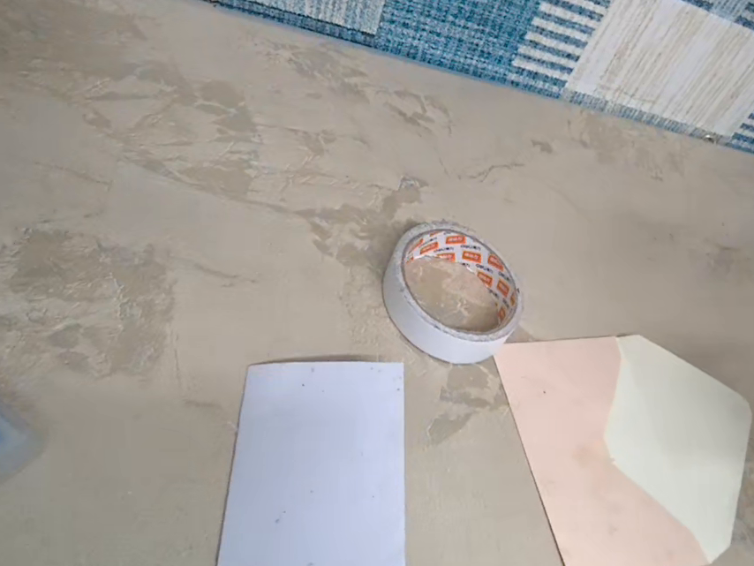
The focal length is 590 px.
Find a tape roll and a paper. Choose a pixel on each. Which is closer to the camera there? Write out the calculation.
Tape roll: at (448, 243), depth ≈ 41.1 cm
Paper: at (313, 519), depth ≈ 28.2 cm
Compare the depths: 28.2 < 41.1
Answer: paper
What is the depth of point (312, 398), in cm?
31.4
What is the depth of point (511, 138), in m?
0.532
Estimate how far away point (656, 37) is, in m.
0.609
